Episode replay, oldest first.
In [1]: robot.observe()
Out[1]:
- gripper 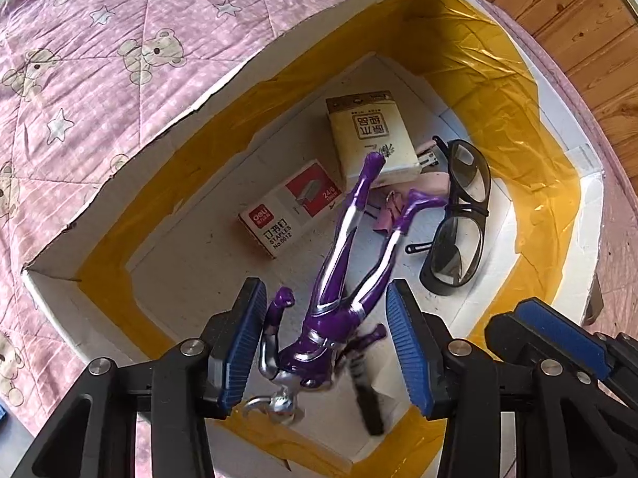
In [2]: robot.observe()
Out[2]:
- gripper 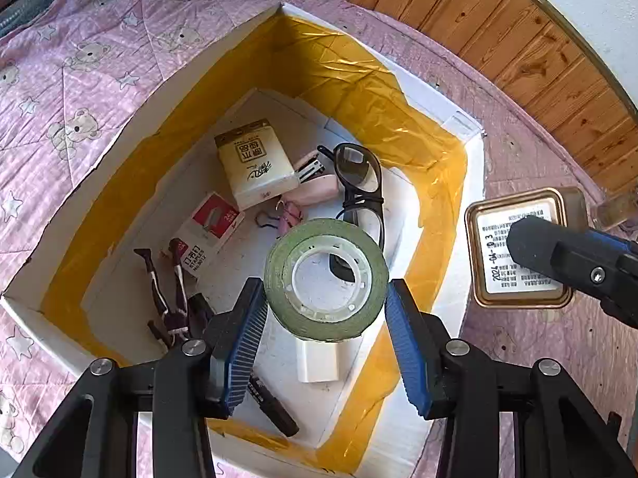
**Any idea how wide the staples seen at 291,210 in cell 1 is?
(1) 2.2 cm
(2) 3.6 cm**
2

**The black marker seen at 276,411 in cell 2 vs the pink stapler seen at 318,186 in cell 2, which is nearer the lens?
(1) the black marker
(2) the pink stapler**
1

